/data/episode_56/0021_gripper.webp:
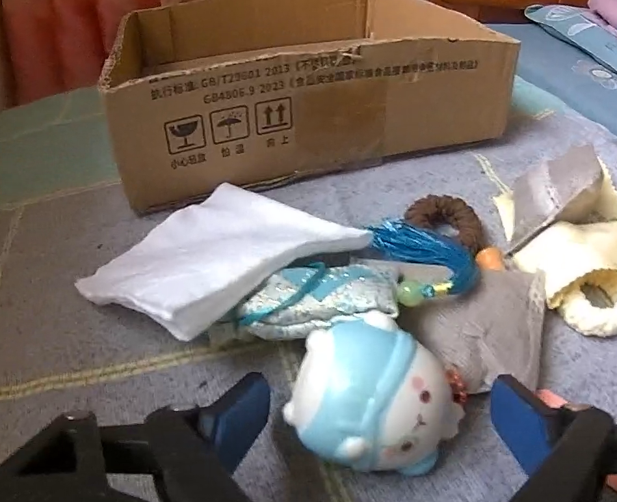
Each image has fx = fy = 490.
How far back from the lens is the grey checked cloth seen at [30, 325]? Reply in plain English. It's 20.3 cm away.
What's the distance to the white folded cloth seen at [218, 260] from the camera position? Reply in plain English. The camera is 18.3 cm from the white folded cloth seen at [218, 260].
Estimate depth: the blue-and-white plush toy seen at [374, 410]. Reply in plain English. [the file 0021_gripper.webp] Roughly 12.4 cm from the viewpoint.
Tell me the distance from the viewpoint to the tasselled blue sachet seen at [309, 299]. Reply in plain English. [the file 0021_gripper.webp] Roughly 15.9 cm from the viewpoint.
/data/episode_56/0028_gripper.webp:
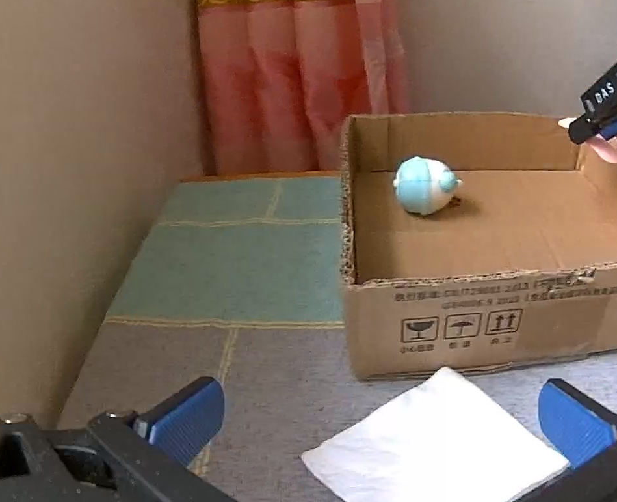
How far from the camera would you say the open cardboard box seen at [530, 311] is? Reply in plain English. 24.6 cm or so.
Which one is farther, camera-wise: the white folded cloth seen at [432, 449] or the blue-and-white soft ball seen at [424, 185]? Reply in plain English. The more distant is the blue-and-white soft ball.
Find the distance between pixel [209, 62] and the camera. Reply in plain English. Estimated at 67.2 cm.
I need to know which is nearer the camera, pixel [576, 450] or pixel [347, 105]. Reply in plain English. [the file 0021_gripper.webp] Closer: pixel [576, 450]
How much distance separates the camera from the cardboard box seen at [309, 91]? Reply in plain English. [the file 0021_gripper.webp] 25.1 cm from the camera.
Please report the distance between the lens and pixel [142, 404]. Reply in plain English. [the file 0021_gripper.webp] 17.2 cm.
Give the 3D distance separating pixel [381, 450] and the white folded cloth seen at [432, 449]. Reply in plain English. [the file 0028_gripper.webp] Estimated: 2.6 cm.
